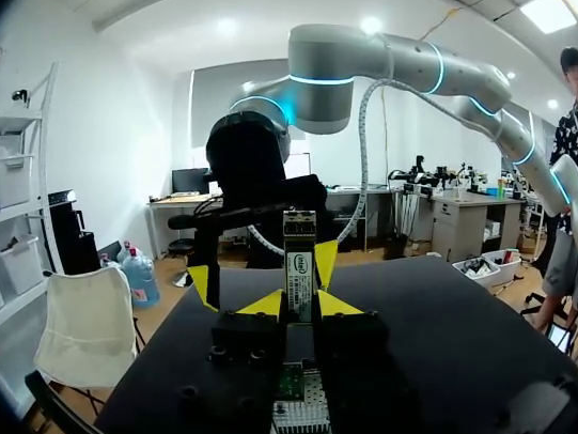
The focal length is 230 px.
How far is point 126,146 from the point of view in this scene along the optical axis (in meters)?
1.906

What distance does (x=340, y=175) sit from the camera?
2821 mm

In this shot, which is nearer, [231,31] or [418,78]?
[418,78]

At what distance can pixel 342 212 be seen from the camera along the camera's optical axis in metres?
2.745

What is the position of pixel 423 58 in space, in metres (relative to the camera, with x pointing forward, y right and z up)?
(0.230, 0.202, 0.239)

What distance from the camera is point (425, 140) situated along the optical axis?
260.8 cm

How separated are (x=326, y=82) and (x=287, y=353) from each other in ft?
1.294

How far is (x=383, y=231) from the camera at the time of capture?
9.113 ft

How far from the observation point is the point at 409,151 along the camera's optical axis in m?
2.671

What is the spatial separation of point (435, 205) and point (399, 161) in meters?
1.180

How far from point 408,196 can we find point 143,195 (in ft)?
10.162

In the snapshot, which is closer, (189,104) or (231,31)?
(231,31)

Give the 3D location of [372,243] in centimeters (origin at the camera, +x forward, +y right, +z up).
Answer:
(275.3, 107.1, -34.5)

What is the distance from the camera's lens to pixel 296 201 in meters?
0.216

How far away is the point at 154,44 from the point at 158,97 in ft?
2.676

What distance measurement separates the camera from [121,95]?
164.6 centimetres

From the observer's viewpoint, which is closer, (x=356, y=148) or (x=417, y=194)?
(x=417, y=194)

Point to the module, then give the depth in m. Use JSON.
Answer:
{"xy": [299, 260], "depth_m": 0.109}
